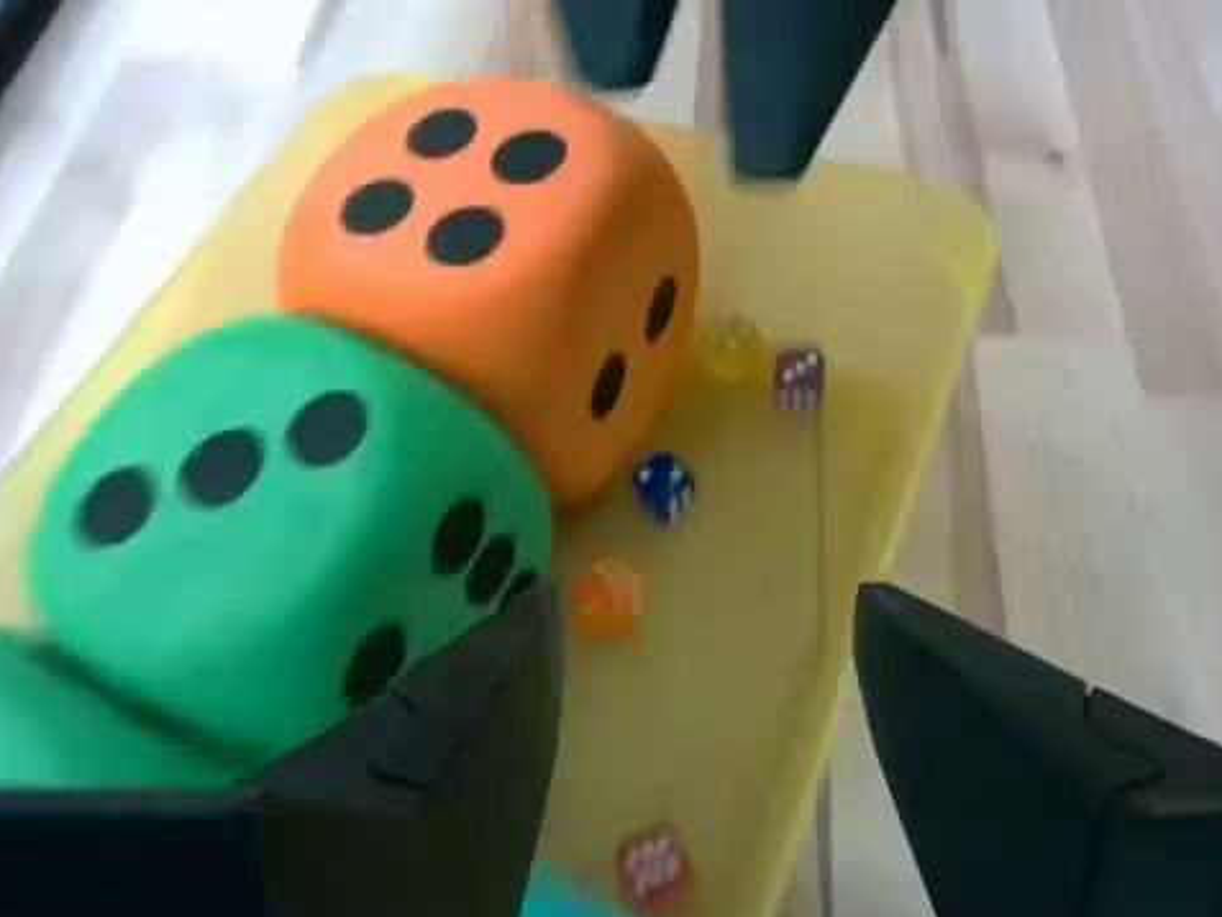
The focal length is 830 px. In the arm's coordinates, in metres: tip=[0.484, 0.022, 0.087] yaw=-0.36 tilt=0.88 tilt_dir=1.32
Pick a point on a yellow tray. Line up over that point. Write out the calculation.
Yellow tray: pixel (749, 654)
Going straight down, the gripper lands at: (740, 760)
Gap right in the picture ≈ 0.003 m
Gap up in the picture ≈ 0.026 m
Picture right, in the arm's axes = (cos(yaw), sin(yaw)) = (cos(-0.36), sin(-0.36)) = (0.936, -0.352)
Picture up, in the arm's axes = (-sin(yaw), cos(yaw)) = (0.352, 0.936)
Move = gap right · picture right + gap up · picture up = 0.003 · (0.936, -0.352) + 0.026 · (0.352, 0.936) = (0.012, 0.023) m
Goal = tip + move = (0.484, 0.022) + (0.012, 0.023) = (0.496, 0.045) m
Distance to move = √(0.012² + 0.023²) = 0.026 m
Lined up before the move (within 0.02 m)? 0.026 ≥ 0.02, so no
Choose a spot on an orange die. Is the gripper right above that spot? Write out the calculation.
Orange die: pixel (488, 242)
Going straight down, the gripper lands at: (740, 760)
Gap right in the picture ≈ -0.045 m
Gap up in the picture ≈ 0.089 m
Picture right, in the arm's axes = (cos(yaw), sin(yaw)) = (cos(-0.36), sin(-0.36)) = (0.936, -0.352)
Picture up, in the arm's axes = (-sin(yaw), cos(yaw)) = (0.352, 0.936)
Move = gap right · picture right + gap up · picture up = -0.045 · (0.936, -0.352) + 0.089 · (0.352, 0.936) = (-0.011, 0.099) m
Goal = tip + move = (0.484, 0.022) + (-0.011, 0.099) = (0.473, 0.121) m
Distance to move = √((-0.011)² + 0.099²) = 0.100 m
Lined up (within 0.02 m)? 0.100 ≥ 0.02, so no
